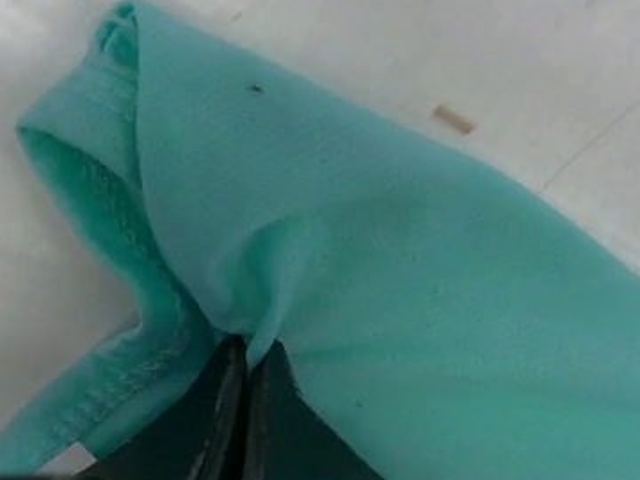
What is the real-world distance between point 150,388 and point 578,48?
119mm

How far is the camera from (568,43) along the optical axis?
15.8 centimetres

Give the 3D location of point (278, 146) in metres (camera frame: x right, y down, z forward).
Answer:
(-0.008, -0.018, 0.135)

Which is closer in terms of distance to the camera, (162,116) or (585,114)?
(162,116)

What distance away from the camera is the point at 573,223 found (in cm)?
16.8

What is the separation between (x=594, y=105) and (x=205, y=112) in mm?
90

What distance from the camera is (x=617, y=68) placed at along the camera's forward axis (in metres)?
0.16

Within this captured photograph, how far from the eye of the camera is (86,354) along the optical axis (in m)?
0.14

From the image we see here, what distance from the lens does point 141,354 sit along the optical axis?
0.14 metres

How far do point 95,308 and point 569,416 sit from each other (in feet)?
0.39

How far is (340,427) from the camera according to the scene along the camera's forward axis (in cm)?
15.8

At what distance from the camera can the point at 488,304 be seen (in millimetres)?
160

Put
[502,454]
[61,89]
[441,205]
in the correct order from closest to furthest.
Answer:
[61,89] → [441,205] → [502,454]

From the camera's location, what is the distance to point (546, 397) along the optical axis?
0.17m

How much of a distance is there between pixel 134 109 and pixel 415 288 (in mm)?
70

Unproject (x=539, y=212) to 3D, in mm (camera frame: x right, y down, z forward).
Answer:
(49, -6, 161)

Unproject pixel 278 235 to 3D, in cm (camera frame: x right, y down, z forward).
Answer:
(-0.8, -0.1, 14.0)

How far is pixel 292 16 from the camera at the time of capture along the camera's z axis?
0.14m

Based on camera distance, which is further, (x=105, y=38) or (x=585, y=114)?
(x=585, y=114)

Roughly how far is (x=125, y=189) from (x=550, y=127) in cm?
9.4

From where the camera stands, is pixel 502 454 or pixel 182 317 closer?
pixel 182 317

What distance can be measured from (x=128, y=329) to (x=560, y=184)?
0.10 meters

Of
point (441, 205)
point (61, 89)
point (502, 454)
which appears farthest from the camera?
point (502, 454)
